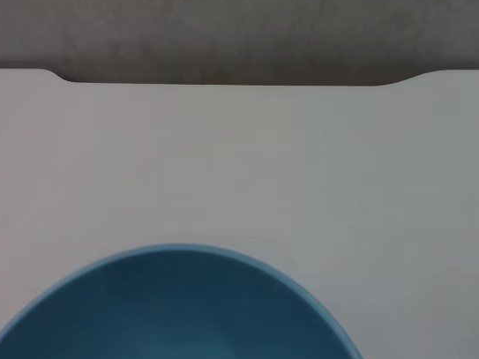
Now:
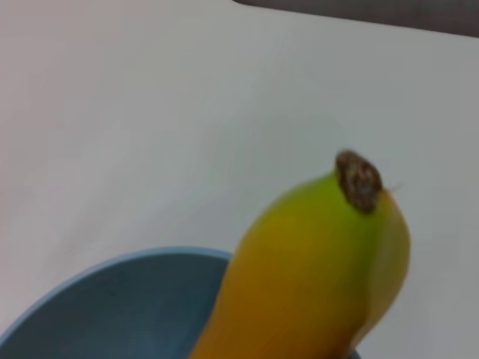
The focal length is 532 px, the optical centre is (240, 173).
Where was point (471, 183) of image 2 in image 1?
[254, 196]
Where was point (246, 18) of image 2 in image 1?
[76, 94]
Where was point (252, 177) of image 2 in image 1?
[71, 222]
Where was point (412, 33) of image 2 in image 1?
[214, 89]
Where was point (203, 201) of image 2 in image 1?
[23, 249]
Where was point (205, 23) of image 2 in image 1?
[39, 102]
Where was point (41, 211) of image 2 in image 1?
out of view
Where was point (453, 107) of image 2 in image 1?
[244, 141]
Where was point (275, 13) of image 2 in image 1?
[102, 87]
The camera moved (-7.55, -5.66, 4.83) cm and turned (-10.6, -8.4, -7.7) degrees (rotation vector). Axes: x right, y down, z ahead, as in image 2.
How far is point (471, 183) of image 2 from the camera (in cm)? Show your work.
Same point in image 1: (254, 196)
Lens distortion: small
Corrected for the turn = (254, 196) rotated by (10.6, 8.4, 7.7) degrees = (337, 104)
Parallax in x = 337 − 471 = -134 px
Pixels from centre = 337 − 240 = 97 px
Depth = (focal length × move right − pixels from centre × move ahead) ÷ parallax = (532 × (-7.55) − 97 × 4.83) ÷ (-134) = (-4016.6 − 468.51) ÷ (-134) = -4485.11 ÷ (-134) = 33.5 cm
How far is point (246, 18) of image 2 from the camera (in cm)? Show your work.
Same point in image 1: (76, 94)
Lens distortion: small
Corrected for the turn = (76, 94) rotated by (10.6, 8.4, 7.7) degrees = (171, -23)
Parallax in x = 171 − 246 = -75 px
Pixels from centre = 171 − 240 = -69 px
Depth = (focal length × move right − pixels from centre × move ahead) ÷ parallax = (532 × (-7.55) − (-69) × 4.83) ÷ (-75) = (-4016.6 − (-333.27)) ÷ (-75) = -3683.33 ÷ (-75) = 49.1 cm
